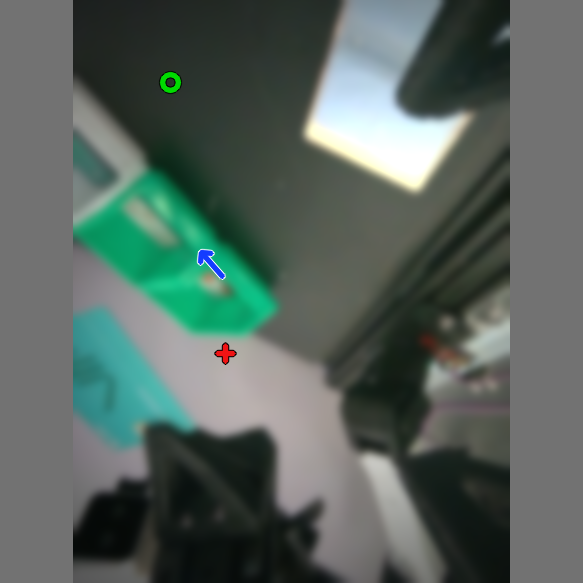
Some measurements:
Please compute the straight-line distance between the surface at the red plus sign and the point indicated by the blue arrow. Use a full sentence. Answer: Between the surface at the red plus sign and the point indicated by the blue arrow, the distance is 349 mm.
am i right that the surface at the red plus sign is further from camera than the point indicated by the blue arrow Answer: yes
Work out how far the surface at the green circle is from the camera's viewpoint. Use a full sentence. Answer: In camera coordinates, the surface at the green circle has a depth of 314 mm.
